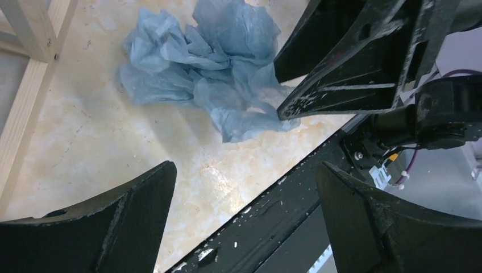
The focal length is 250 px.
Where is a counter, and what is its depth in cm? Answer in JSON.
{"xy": [86, 148], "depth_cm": 22.3}
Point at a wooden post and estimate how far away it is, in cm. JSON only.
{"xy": [29, 85], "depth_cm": 19.2}
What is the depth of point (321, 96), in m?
0.173
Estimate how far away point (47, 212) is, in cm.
20.3
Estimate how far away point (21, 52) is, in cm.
19.8
